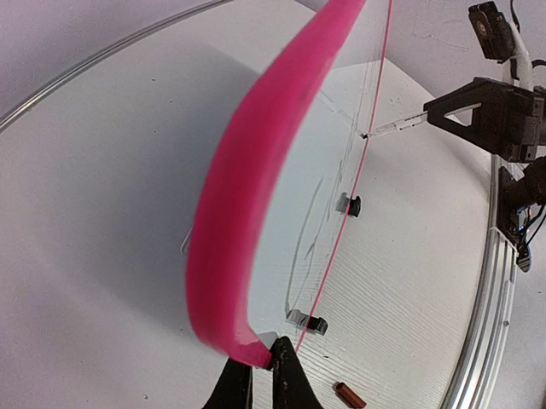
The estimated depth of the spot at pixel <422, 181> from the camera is 17.0 inches.
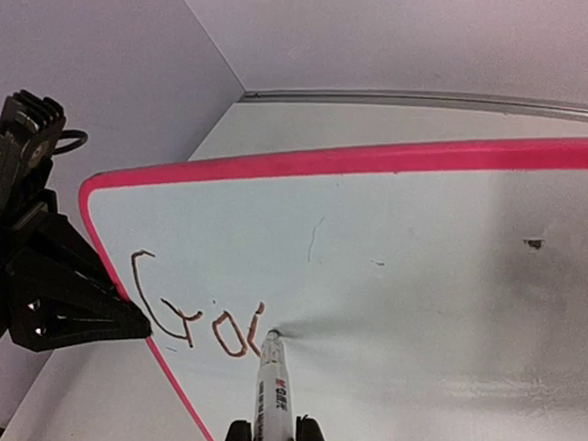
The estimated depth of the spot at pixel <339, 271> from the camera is 4.9 inches.
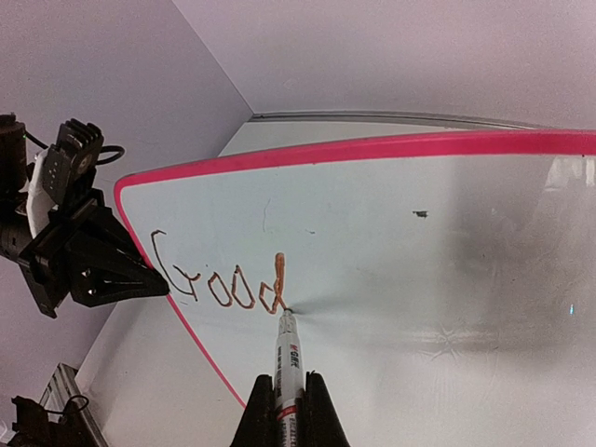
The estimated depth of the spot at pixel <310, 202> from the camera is 4.4 inches.
